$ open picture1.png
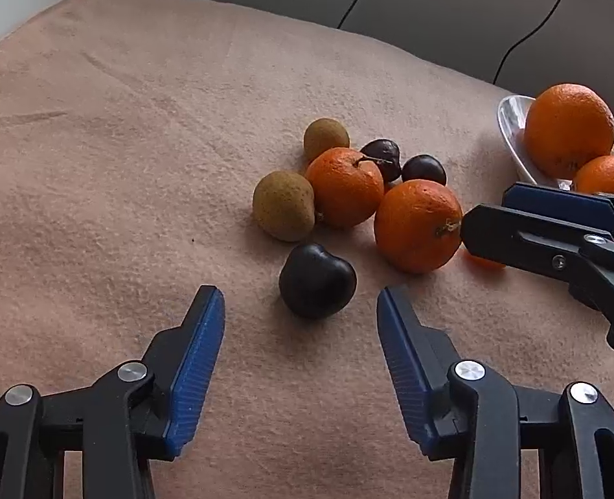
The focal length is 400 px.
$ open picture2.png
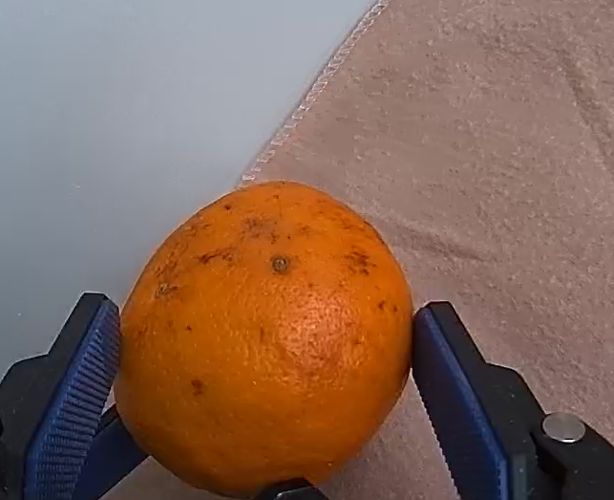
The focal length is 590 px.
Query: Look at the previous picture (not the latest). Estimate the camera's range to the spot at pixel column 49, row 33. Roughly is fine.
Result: Around 211 millimetres
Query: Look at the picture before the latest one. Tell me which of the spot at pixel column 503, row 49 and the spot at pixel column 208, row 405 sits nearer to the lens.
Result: The spot at pixel column 208, row 405
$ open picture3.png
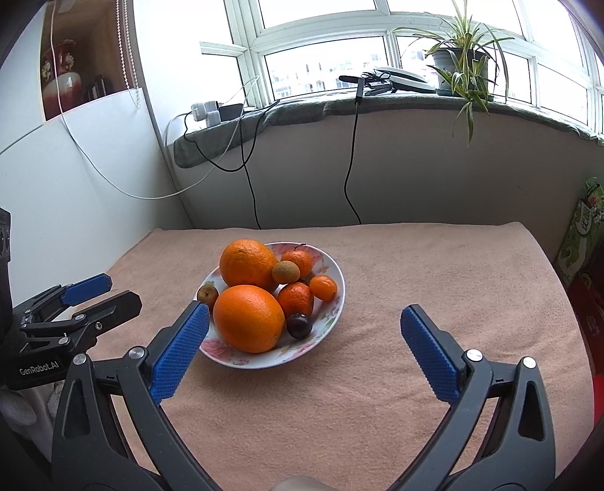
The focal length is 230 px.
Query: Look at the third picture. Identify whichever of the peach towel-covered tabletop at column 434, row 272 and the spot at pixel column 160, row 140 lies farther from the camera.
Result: The spot at pixel column 160, row 140
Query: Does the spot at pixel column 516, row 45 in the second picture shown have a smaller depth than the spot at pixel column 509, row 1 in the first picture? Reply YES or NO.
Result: YES
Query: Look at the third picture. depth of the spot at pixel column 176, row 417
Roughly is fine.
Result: Around 152 millimetres
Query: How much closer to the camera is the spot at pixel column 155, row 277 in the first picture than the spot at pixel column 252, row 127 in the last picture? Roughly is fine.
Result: 307 millimetres
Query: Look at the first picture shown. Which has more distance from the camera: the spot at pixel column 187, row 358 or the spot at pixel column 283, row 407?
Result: The spot at pixel column 283, row 407
